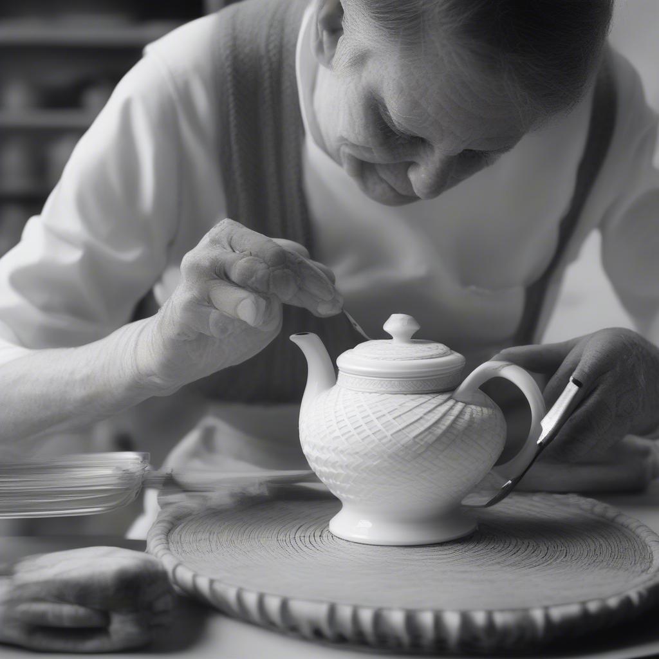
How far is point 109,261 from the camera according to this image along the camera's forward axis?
43.5 inches

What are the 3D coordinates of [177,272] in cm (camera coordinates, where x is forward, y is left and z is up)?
(120, 22, 8)

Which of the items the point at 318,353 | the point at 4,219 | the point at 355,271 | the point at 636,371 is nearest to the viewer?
the point at 318,353

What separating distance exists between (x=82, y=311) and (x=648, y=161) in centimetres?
88

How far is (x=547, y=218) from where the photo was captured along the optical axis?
1.26 metres

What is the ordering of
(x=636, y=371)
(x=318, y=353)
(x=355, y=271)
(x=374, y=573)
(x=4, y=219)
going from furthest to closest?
(x=4, y=219) → (x=355, y=271) → (x=636, y=371) → (x=318, y=353) → (x=374, y=573)

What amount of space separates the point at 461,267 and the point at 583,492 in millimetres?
378

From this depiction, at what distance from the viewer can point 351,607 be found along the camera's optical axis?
23.6 inches

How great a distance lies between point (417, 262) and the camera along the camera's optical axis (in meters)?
1.19

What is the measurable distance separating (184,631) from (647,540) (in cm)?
44

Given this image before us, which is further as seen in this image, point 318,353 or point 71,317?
point 71,317

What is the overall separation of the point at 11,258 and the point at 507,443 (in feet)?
2.57

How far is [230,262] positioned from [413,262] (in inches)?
18.3

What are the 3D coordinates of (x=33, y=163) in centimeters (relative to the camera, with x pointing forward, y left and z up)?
(223, 81, 45)

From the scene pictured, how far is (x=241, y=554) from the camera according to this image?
745 millimetres

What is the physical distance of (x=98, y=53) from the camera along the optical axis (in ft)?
7.01

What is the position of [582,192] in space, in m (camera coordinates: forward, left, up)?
(1.28, -0.39, 0.21)

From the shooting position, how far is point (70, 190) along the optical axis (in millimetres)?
1071

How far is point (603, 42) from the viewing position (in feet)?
2.54

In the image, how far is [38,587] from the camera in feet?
2.00

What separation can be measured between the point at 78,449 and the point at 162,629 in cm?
70

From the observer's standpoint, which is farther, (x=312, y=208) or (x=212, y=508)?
(x=312, y=208)

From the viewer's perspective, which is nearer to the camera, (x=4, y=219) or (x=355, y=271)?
(x=355, y=271)
